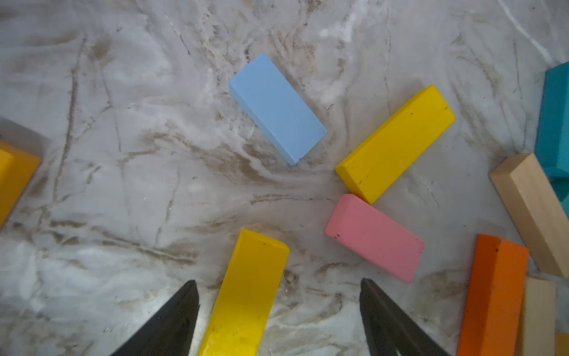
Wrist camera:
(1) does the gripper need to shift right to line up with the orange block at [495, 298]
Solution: yep
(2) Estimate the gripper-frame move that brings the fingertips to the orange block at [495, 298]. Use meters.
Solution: The TCP reaches the orange block at [495, 298] after a tool-frame translation of 0.149 meters right, 0.045 meters down and 0.027 meters forward.
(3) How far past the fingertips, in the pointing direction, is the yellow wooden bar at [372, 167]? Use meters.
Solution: The yellow wooden bar at [372, 167]: 0.055 meters.
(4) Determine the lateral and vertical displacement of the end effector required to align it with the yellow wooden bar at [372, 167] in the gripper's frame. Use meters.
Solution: The gripper should go 0.058 meters right and 0.036 meters up.
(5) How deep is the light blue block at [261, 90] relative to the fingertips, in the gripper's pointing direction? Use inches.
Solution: Roughly 2.5 inches ahead of the tips.
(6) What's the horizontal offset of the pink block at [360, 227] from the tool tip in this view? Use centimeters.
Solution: About 4.8 centimeters right, I think.
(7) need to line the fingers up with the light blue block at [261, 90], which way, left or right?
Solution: Left!
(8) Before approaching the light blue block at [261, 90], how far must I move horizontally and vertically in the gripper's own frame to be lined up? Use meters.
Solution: The in-plane displacement from the gripper axis to the light blue block at [261, 90] amounts to 0.012 meters left and 0.077 meters up.
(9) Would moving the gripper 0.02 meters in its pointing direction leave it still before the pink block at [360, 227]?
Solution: yep
